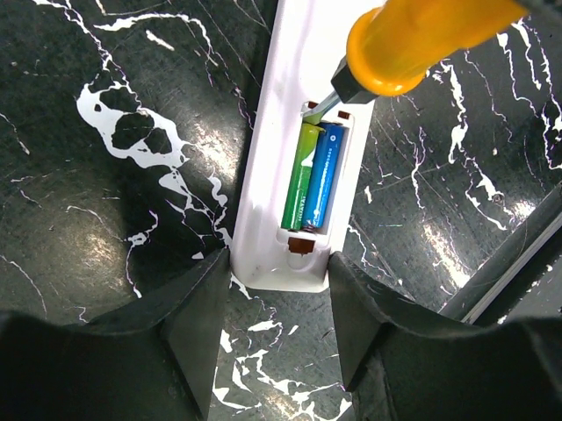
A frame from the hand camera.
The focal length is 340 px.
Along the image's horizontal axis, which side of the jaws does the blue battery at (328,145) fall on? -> right
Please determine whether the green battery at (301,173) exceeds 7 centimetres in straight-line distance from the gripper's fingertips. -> nope
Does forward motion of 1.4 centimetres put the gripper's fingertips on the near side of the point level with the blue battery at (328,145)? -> yep
